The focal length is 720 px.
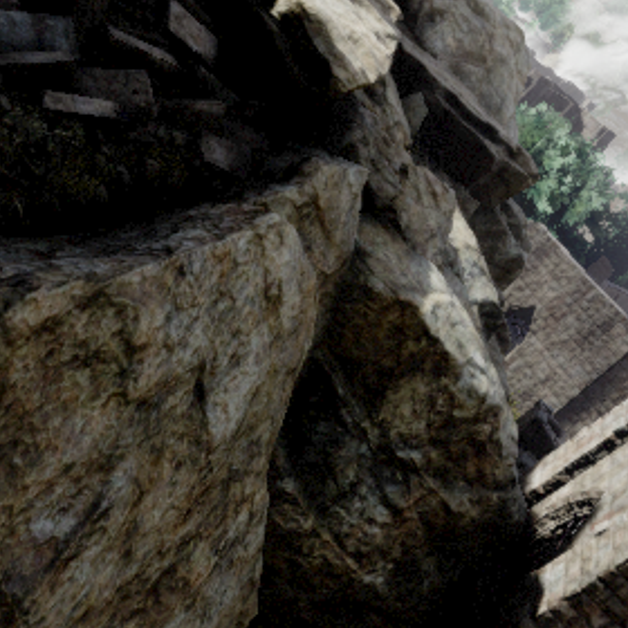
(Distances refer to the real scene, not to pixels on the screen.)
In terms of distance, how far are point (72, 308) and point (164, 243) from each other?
4.22 ft

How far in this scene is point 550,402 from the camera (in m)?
33.8

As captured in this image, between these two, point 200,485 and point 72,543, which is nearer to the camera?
point 72,543

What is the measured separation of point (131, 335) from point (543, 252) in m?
32.8

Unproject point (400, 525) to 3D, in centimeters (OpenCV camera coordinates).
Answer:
(129, 320, 1087)

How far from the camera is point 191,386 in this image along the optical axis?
20.8 feet

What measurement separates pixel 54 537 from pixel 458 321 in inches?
289

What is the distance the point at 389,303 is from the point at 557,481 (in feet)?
26.1

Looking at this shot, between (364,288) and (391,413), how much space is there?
1.96 metres

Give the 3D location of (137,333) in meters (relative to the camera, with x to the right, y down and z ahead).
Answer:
(-1.32, 0.14, 5.33)

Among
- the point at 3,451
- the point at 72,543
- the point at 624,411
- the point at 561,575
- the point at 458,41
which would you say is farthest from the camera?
the point at 458,41

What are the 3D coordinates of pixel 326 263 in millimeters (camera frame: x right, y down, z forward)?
(157, -669, 9536)

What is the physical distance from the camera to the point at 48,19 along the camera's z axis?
7.11 m

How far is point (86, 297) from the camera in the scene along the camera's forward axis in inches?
195

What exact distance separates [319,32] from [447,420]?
584 centimetres

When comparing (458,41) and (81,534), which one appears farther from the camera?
(458,41)

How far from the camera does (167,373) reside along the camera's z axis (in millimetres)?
5816

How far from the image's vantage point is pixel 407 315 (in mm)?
10295

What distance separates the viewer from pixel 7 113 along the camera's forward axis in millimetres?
6310

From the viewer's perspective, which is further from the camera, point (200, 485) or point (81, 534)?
point (200, 485)

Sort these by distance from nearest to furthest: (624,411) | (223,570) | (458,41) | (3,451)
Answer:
(3,451) → (223,570) → (624,411) → (458,41)

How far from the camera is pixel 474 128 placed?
1822cm

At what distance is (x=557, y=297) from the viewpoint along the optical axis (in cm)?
3468
